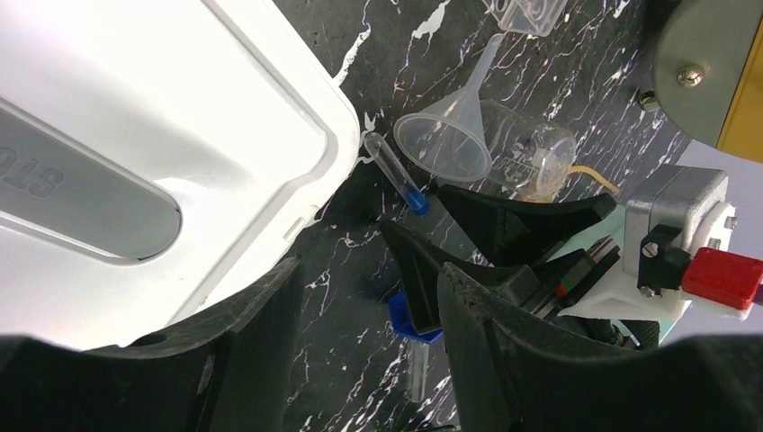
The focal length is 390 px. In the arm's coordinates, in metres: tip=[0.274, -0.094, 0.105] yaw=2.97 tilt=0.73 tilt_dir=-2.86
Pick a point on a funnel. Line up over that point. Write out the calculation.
Funnel: pixel (433, 141)
Going straight down, the gripper lands at: (273, 188)
Error right in the image ≈ 0.112 m
Error up in the image ≈ -0.001 m
Image right, in the arm's axes = (cos(yaw), sin(yaw)) = (cos(2.97), sin(2.97)) = (-0.985, 0.171)
Image up, in the arm's axes = (-sin(yaw), cos(yaw)) = (-0.171, -0.985)
Move = error right × image right + error up × image up = 0.112 × (-0.985, 0.171) + (-0.001) × (-0.171, -0.985) = (-0.110, 0.020) m
Goal = tip + move = (0.274, -0.094) + (-0.110, 0.020) = (0.164, -0.074) m
Distance to move = √((-0.110)² + 0.020²) = 0.112 m
Lined up already (within 0.02 m)? 0.112 ≥ 0.02, so no
